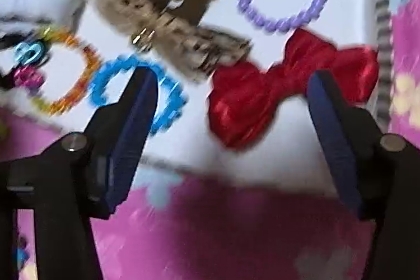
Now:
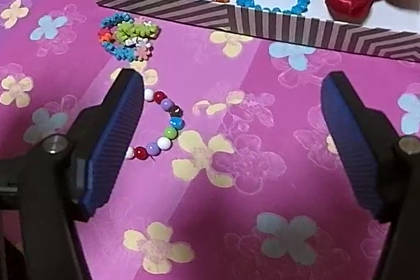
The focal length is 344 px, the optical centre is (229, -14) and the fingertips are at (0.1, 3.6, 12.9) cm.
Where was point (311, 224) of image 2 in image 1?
out of view
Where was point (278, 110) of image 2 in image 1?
[126, 259]
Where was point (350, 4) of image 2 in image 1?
[230, 127]
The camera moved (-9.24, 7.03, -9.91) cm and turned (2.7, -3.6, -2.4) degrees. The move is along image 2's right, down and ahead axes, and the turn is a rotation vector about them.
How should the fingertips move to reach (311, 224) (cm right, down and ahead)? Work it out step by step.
In image 1: out of view, so can't triangulate
Depth ≈ 17.4 cm
Right of the camera ≈ 5.2 cm
Down from the camera ≈ 14.9 cm
Offset = (right, down, depth) - fingertips = (5.2, 14.9, 17.4) - (0.1, 3.6, 12.9) = (5.1, 11.3, 4.5) cm
Between the fingers? no
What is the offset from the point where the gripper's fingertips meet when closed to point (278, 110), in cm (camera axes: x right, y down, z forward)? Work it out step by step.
In image 1: (126, 259)
Lens distortion: too large to triangulate
Depth ≈ 23.9 cm
Right of the camera ≈ 3.6 cm
Down from the camera ≈ 9.0 cm
Offset = (right, down, depth) - fingertips = (3.6, 9.0, 23.9) - (0.1, 3.6, 12.9) = (3.5, 5.4, 11.0) cm
Between the fingers? no
